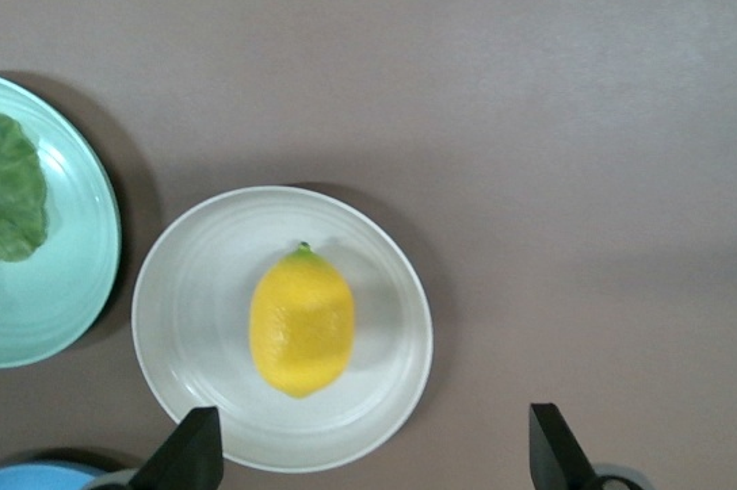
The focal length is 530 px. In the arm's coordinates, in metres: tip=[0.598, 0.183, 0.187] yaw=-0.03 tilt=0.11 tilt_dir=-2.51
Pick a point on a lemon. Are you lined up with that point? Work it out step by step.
Lemon: at (301, 321)
Where the gripper would land: (413, 268)
Offset right in the picture: about -0.061 m
Offset up in the picture: about -0.020 m
Picture right, in the arm's axes = (cos(yaw), sin(yaw)) = (cos(-0.03), sin(-0.03)) = (1.000, -0.030)
Picture up, in the arm's axes = (-sin(yaw), cos(yaw)) = (0.030, 1.000)
Move = offset right * picture right + offset up * picture up = -0.061 * (1.000, -0.030) + (-0.020) * (0.030, 1.000) = (-0.062, -0.018) m
Target = tip + move = (0.598, 0.183) + (-0.062, -0.018) = (0.536, 0.165) m
Distance to move = sqrt((-0.062)^2 + (-0.018)^2) = 0.065 m
Lined up (within 0.02 m)? 0.065 >= 0.02, so no
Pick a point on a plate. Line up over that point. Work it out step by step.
Plate: at (201, 272)
Where the gripper would land: (413, 268)
Offset right in the picture: about -0.146 m
Offset up in the picture: about -0.008 m
Picture right, in the arm's axes = (cos(yaw), sin(yaw)) = (cos(-0.03), sin(-0.03)) = (1.000, -0.030)
Picture up, in the arm's axes = (-sin(yaw), cos(yaw)) = (0.030, 1.000)
Move = offset right * picture right + offset up * picture up = -0.146 * (1.000, -0.030) + (-0.008) * (0.030, 1.000) = (-0.146, -0.004) m
Target = tip + move = (0.598, 0.183) + (-0.146, -0.004) = (0.452, 0.179) m
Distance to move = sqrt((-0.146)^2 + (-0.004)^2) = 0.146 m
Lined up already (within 0.02 m)? 0.146 >= 0.02, so no
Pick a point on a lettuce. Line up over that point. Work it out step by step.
Lettuce: at (8, 177)
Where the gripper would land: (413, 268)
Offset right in the picture: about -0.270 m
Offset up in the picture: about 0.058 m
Picture right, in the arm's axes = (cos(yaw), sin(yaw)) = (cos(-0.03), sin(-0.03)) = (1.000, -0.030)
Picture up, in the arm's axes = (-sin(yaw), cos(yaw)) = (0.030, 1.000)
Move = offset right * picture right + offset up * picture up = -0.270 * (1.000, -0.030) + 0.058 * (0.030, 1.000) = (-0.268, 0.066) m
Target = tip + move = (0.598, 0.183) + (-0.268, 0.066) = (0.330, 0.249) m
Distance to move = sqrt((-0.268)^2 + 0.066^2) = 0.276 m
Lined up already (within 0.02 m)? 0.276 >= 0.02, so no
